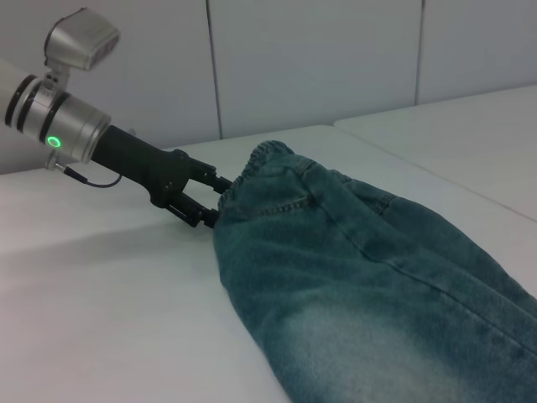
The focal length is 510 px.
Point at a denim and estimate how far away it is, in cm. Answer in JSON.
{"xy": [367, 301], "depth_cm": 39.1}
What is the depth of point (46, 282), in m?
0.474
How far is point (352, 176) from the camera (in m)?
0.674
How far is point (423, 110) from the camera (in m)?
0.969
